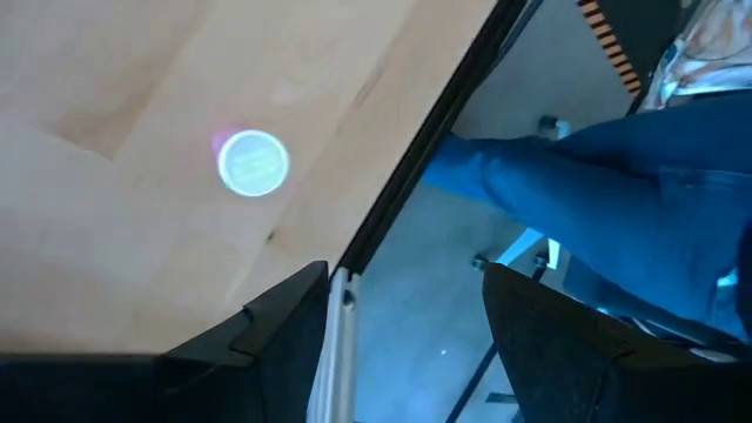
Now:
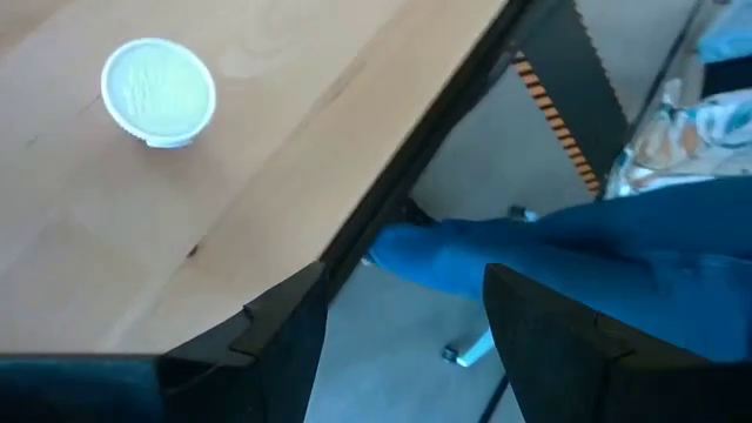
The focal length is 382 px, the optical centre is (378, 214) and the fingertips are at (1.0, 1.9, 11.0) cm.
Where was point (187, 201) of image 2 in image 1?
[261, 202]
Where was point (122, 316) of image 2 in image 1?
[230, 285]
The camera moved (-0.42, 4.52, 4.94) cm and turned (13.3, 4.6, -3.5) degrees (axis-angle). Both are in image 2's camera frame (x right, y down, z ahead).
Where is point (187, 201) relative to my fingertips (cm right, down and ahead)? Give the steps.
Match in image 1: (261, 202)
Lens distortion: small
With the camera's turn undone = (261, 202) rotated by (-13.3, -4.6, 3.5) degrees = (222, 284)
Shift in y = 284 - 201 = 83 px
Pixels from centre = 284 - 214 = 70 px
Depth = (focal length * move down - pixels from centre * move ahead) / shift = (382 * 4.52 - 70 * 4.94) / 83 = (1726.64 - 345.8) / 83 = 1380.84 / 83 = 16.6 cm
Right of the camera = (x - centre x) * depth / focal length = (187 - 378) * 16.6 / 382 = -8.3 cm
Down from the camera = (y - centre y) * depth / focal length = (201 - 214) * 16.6 / 382 = -0.6 cm
From the fingertips = (right, down, depth) - fingertips = (-8.3, -0.6, 16.6) - (1.0, 1.9, 11.0) = (-9.3, -2.5, 5.6) cm
Between the fingers? no
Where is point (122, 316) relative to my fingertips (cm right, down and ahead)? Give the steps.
Match in image 1: (230, 285)
Lens distortion: small
With the camera's turn undone = (230, 285) rotated by (-13.3, -4.6, 3.5) degrees = (173, 376)
Shift in y = 376 - 316 = 60 px
Pixels from centre = 376 - 214 = 162 px
Depth = (focal length * move down - pixels from centre * move ahead) / shift = (382 * 4.52 - 162 * 4.94) / 60 = (1726.64 - 800.28) / 60 = 926.36 / 60 = 15.4 cm
Right of the camera = (x - centre x) * depth / focal length = (122 - 378) * 15.4 / 382 = -10.3 cm
Down from the camera = (y - centre y) * depth / focal length = (316 - 214) * 15.4 / 382 = 4.1 cm
From the fingertips = (right, down, depth) - fingertips = (-10.3, 4.1, 15.4) - (1.0, 1.9, 11.0) = (-11.3, 2.2, 4.4) cm
Between the fingers? no
